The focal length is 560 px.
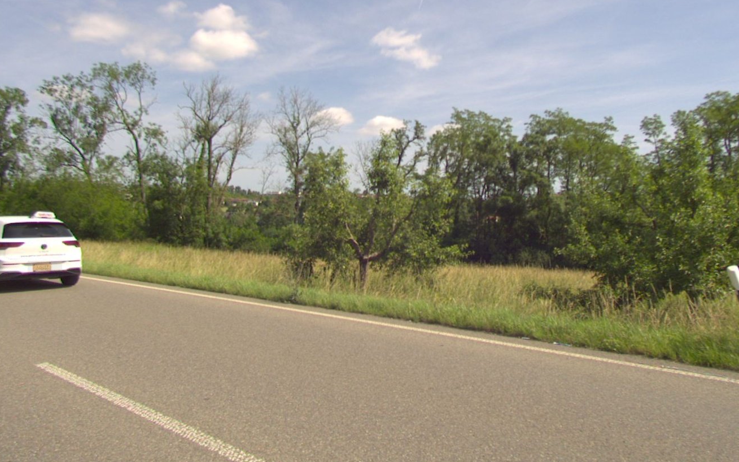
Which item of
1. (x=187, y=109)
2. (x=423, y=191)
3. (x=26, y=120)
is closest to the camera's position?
(x=423, y=191)

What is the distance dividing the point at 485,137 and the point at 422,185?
37.0 meters

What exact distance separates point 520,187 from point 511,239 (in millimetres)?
5401

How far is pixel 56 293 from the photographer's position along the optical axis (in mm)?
10789

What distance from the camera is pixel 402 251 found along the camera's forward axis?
1555cm

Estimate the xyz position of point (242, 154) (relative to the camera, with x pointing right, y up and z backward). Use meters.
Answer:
(-13.04, 7.65, -57.79)

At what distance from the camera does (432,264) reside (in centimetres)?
1534

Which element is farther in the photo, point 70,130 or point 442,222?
point 70,130

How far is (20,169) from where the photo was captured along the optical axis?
257 feet

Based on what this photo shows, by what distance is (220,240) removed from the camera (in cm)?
5450

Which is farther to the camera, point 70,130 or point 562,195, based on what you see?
point 70,130

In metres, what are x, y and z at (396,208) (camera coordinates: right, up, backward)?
(0.85, 0.72, -17.95)

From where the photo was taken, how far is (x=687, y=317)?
12260 millimetres

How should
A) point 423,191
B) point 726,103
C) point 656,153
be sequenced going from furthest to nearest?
point 656,153, point 726,103, point 423,191

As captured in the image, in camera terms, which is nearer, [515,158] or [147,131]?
[515,158]

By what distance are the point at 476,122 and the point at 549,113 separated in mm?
7162

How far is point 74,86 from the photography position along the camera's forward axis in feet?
218

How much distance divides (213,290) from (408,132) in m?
52.0

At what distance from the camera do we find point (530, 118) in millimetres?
58322

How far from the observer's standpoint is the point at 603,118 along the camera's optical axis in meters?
54.5

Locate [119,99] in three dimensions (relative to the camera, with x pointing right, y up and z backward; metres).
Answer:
(-26.55, 13.56, -59.70)

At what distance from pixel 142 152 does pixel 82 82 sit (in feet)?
51.9

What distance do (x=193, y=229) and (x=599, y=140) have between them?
43013mm
